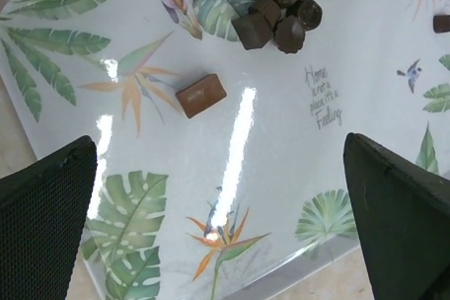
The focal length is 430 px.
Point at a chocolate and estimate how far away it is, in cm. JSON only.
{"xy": [202, 94], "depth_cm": 32.5}
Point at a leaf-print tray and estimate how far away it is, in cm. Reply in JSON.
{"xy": [220, 215], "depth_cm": 36.1}
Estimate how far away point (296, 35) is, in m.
0.340
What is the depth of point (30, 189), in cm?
9.7
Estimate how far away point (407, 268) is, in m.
0.099
